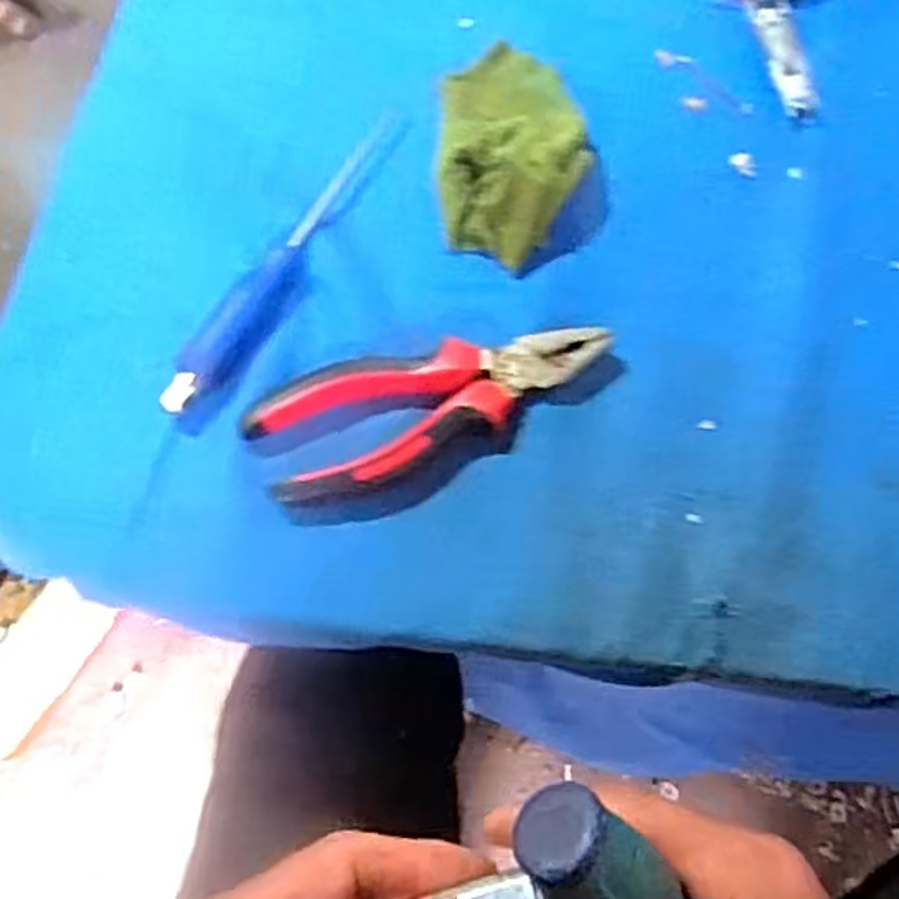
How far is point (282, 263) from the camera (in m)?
0.415
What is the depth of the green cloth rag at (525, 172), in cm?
46.4
